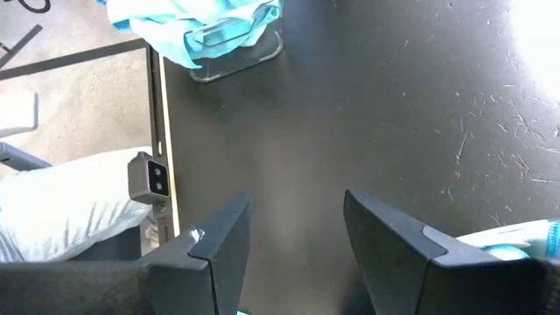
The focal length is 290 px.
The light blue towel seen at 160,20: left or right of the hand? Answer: left
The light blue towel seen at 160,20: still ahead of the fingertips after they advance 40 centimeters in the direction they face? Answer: nope
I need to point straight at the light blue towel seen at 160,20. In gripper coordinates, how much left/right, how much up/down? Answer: left: 14.1 centimeters, up: 8.6 centimeters
